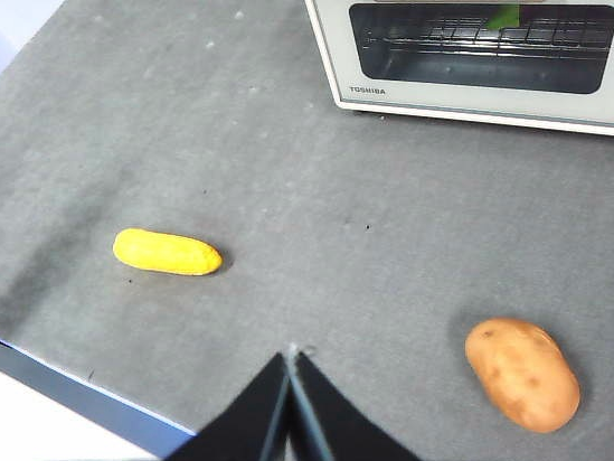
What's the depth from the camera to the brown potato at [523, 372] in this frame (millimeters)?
360 mm
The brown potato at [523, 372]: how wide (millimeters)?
61 mm
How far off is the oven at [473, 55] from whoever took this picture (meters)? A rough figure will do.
0.52 m
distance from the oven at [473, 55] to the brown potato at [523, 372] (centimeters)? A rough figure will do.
33 cm
